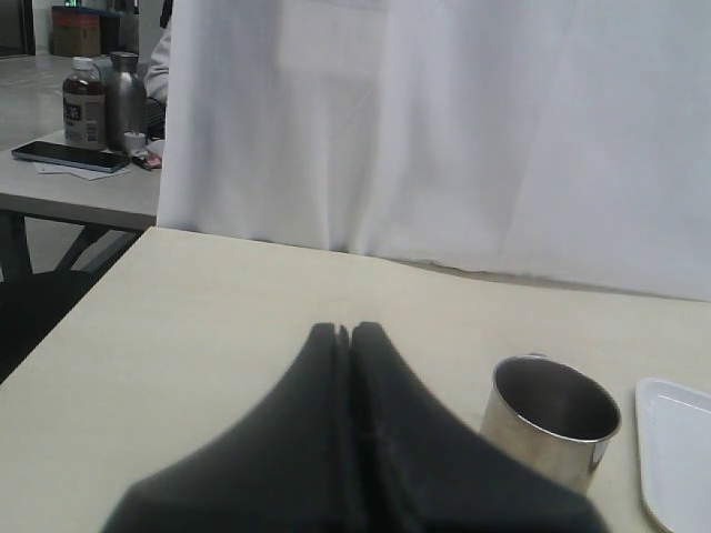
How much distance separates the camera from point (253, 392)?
1.415 feet

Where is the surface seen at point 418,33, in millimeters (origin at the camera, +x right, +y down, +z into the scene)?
(68, -218, 577)

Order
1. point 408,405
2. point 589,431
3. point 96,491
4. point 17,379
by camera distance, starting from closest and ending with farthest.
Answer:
point 408,405 < point 96,491 < point 589,431 < point 17,379

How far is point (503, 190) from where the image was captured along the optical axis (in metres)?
0.650

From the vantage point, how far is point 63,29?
352.5 cm

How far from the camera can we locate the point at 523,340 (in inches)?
22.33

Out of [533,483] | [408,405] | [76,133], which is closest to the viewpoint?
[533,483]

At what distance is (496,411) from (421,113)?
36.0cm

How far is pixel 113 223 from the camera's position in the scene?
0.673 m

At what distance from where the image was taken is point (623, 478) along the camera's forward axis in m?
0.408

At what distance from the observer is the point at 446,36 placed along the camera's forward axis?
0.581 m

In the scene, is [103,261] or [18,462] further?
[103,261]

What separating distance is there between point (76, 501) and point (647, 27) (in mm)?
667

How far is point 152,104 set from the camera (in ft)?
3.122

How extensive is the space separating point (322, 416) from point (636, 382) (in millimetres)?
538

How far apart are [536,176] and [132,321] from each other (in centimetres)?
46.4

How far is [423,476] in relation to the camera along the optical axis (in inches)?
2.38

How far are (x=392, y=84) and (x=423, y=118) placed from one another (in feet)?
0.172

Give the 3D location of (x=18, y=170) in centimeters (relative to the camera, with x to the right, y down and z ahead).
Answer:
(-44.3, -9.4, 73.1)

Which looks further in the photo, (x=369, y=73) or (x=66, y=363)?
(x=369, y=73)

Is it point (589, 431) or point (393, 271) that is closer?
point (589, 431)

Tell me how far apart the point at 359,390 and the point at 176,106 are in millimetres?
563

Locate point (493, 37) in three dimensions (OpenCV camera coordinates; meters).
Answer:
(0.149, -0.217, 0.585)
